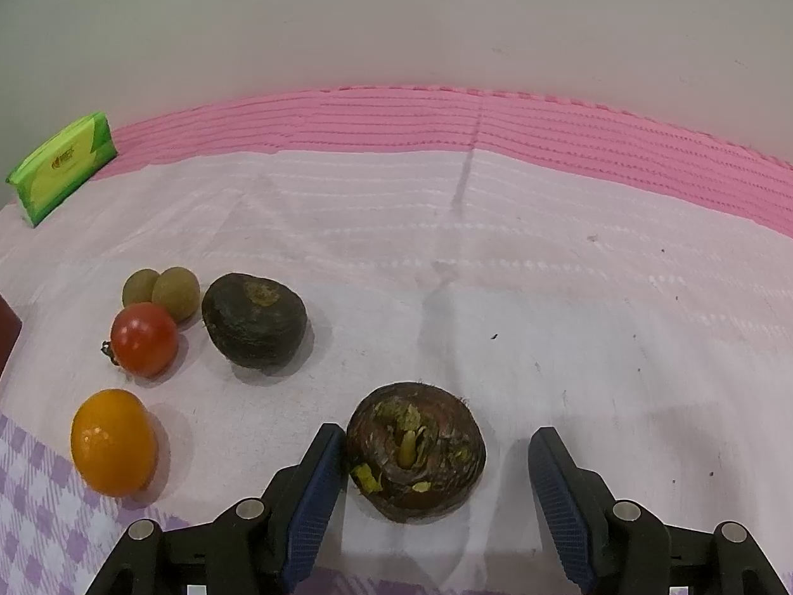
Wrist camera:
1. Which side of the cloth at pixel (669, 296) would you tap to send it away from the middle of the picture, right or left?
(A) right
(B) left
(B)
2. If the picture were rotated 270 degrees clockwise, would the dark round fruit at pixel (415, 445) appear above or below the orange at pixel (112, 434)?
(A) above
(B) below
(A)
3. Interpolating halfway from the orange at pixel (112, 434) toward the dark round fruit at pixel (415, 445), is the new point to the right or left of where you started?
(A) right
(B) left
(A)
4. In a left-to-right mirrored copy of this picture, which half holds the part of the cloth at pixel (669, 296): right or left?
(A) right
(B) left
(B)
